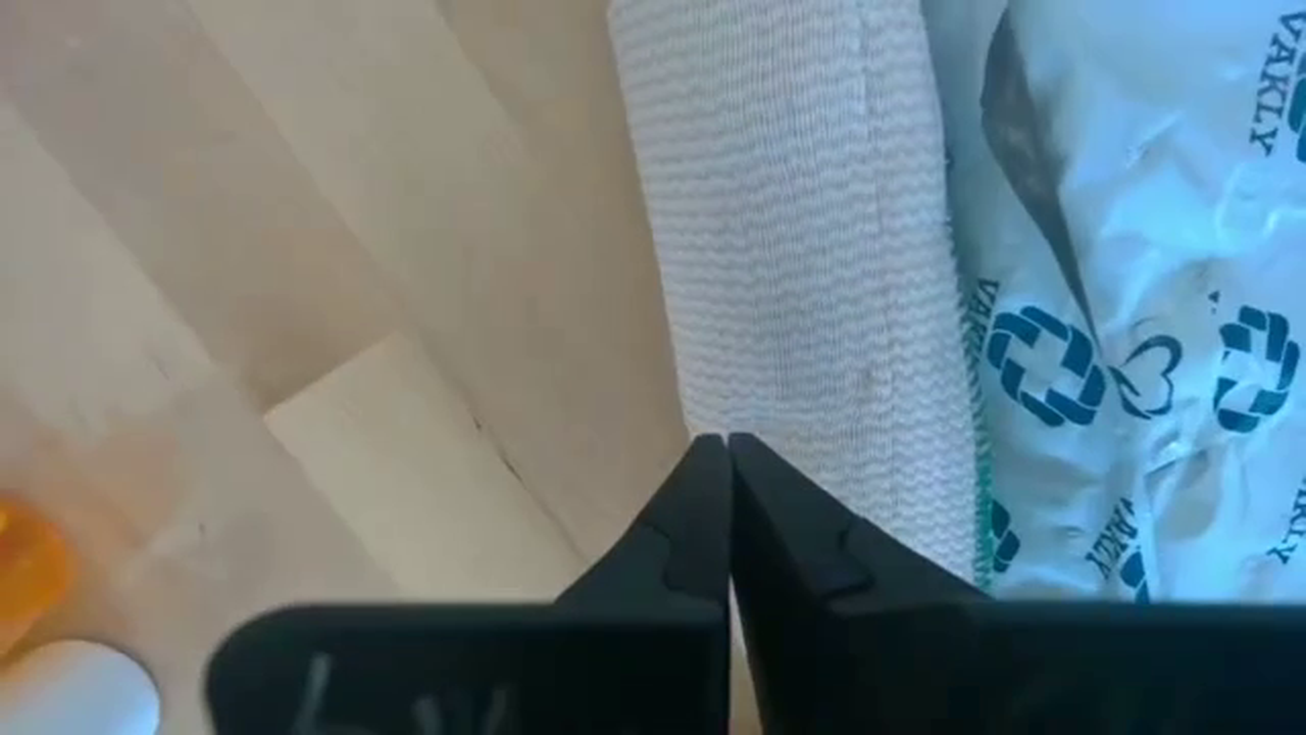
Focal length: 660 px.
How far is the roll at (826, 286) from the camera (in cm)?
12.9
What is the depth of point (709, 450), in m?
0.10
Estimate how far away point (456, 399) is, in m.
0.16
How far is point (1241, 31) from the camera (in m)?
0.11
